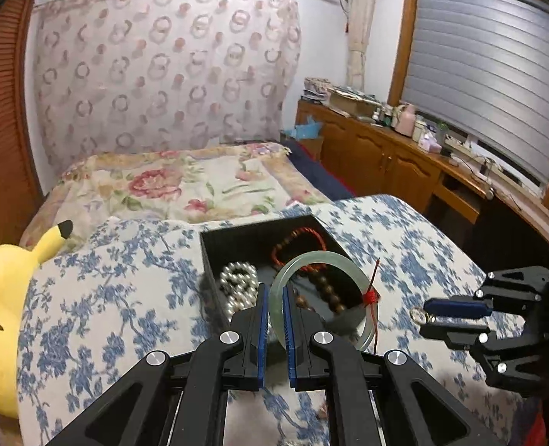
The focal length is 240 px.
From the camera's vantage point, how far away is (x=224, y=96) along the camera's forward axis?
1.779 meters

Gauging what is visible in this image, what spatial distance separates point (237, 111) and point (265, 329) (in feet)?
6.898

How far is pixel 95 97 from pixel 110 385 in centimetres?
200.8

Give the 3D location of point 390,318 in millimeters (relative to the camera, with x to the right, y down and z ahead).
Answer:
(131, 106, 230)

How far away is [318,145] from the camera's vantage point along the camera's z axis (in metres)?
1.865

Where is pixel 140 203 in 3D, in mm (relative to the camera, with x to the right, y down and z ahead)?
(-514, -81, 812)

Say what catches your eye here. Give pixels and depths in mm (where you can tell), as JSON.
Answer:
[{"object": "pale green jade bangle", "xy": [317, 264]}, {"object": "blue floral tablecloth", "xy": [114, 297], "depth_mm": 206}, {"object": "red cord bracelet", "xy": [299, 239]}, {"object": "black jewelry box", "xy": [221, 242], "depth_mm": 237}, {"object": "pearl strand", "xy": [238, 280]}]

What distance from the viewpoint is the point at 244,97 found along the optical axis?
184.5 cm

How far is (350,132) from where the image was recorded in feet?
5.317

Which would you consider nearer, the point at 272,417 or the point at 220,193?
the point at 272,417

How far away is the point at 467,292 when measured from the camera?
0.877ft

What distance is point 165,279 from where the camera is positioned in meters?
0.238

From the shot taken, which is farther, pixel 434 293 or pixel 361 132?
pixel 361 132

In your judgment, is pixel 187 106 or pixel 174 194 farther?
pixel 187 106

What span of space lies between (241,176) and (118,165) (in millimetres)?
673

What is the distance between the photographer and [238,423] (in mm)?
134

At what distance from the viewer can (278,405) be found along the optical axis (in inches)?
5.90

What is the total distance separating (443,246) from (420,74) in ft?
5.938
